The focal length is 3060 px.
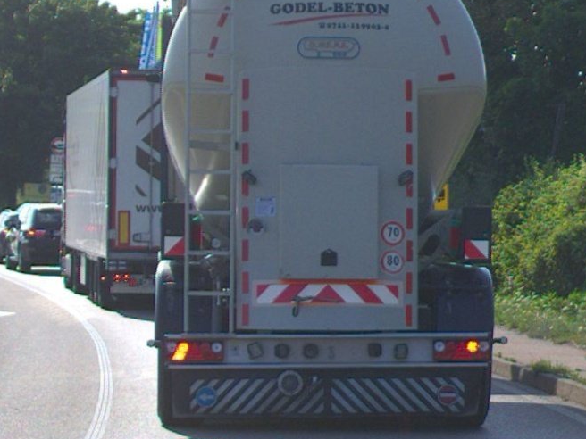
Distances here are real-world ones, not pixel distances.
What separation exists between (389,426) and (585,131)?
34.4m

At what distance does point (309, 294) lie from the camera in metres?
22.4

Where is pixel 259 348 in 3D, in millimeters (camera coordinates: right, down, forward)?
(-241, 935, 22399)

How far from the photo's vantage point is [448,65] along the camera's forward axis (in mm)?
22751

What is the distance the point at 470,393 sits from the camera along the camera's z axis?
2244 cm

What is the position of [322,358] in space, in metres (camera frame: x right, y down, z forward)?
(0.21, 1.00, 22.28)

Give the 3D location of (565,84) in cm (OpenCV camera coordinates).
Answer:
(512, -254, 5748)

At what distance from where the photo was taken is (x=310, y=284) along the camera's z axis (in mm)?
22465

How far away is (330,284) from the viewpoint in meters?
22.5

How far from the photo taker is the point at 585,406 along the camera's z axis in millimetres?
26129

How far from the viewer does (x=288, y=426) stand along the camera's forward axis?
23.3 metres

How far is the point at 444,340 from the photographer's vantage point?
22.3 m

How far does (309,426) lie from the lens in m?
23.4
